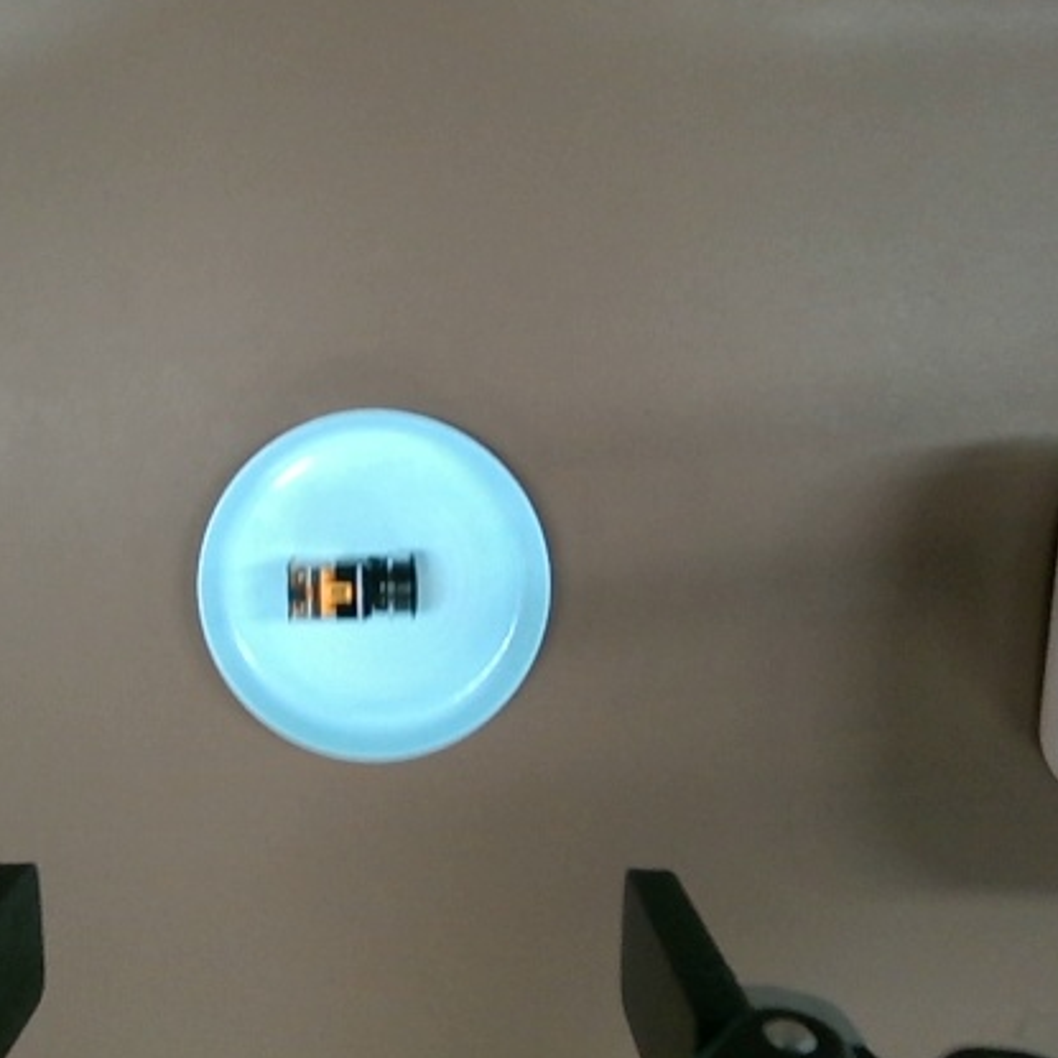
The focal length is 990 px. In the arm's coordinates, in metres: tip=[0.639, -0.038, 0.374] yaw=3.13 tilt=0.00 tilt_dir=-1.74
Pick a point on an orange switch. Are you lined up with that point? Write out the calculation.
Orange switch: pixel (358, 590)
Going straight down, the gripper lands at: (376, 609)
Gap right in the image ~ -0.010 m
Gap up in the image ~ 0.011 m
Image right, in the arm's axes = (cos(yaw), sin(yaw)) = (cos(3.13), sin(3.13)) = (-1.000, 0.012)
Image up, in the arm's axes = (-sin(yaw), cos(yaw)) = (-0.012, -1.000)
Move = gap right * image right + gap up * image up = -0.010 * (-1.000, 0.012) + 0.011 * (-0.012, -1.000) = (0.010, -0.011) m
New position = tip + move = (0.639, -0.038) + (0.010, -0.011) = (0.649, -0.049) m
Distance to move = sqrt(0.010**2 + (-0.011)**2) = 0.015 m
Lined up (within 0.02 m)? 0.015 < 0.02, so yes
